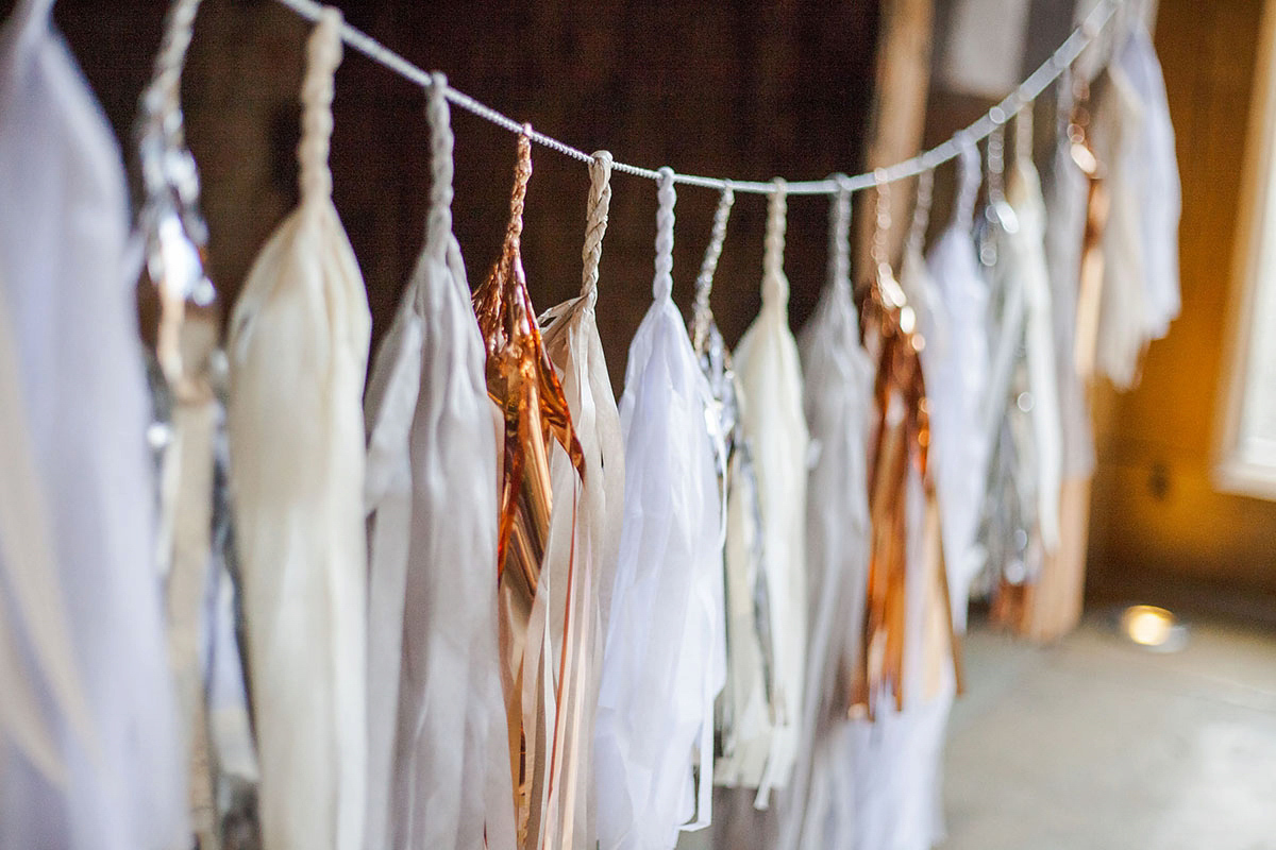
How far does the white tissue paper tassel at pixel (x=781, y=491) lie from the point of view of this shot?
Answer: Maybe 34.0 in.
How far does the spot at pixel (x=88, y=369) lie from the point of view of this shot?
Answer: Maybe 21.5 in.
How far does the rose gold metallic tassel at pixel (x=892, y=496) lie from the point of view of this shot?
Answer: Maybe 37.3 in.
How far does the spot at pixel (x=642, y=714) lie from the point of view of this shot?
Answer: Maybe 30.4 in.
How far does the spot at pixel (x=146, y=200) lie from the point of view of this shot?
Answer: Maybe 22.3 in.
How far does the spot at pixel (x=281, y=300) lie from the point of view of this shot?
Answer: Maybe 23.6 in.
